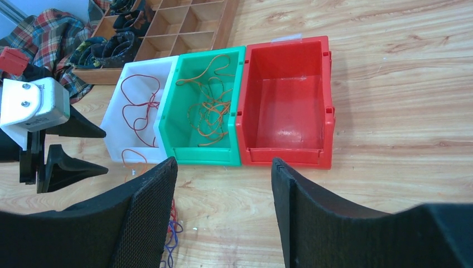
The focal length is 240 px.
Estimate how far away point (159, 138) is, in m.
0.368
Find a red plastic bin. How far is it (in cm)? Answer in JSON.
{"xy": [286, 110], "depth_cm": 39.1}
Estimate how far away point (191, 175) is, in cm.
39.8
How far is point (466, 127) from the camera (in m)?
0.302
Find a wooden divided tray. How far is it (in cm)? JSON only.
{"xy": [191, 25], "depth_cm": 52.9}
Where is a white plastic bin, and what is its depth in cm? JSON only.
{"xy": [140, 86], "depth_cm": 47.6}
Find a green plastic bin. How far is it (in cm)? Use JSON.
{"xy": [183, 139], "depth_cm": 40.4}
